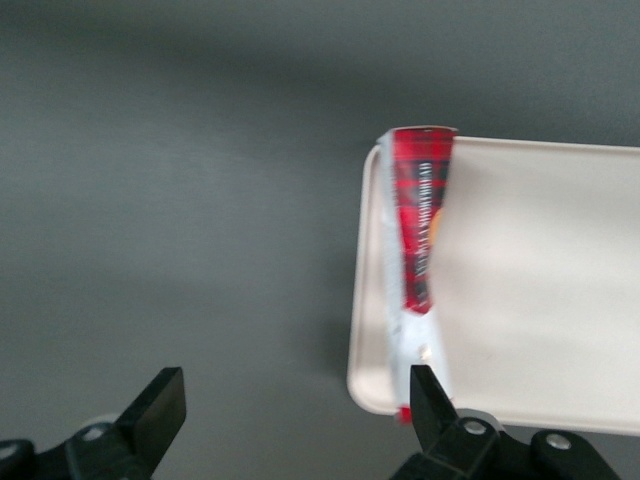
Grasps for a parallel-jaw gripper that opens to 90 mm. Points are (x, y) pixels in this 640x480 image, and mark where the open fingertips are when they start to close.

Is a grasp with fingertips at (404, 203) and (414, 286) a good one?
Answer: No

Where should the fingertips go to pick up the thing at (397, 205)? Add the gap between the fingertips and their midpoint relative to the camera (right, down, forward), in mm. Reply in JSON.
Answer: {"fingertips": [[377, 272], [438, 274]], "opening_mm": 44, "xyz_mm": [62, 21, 283]}

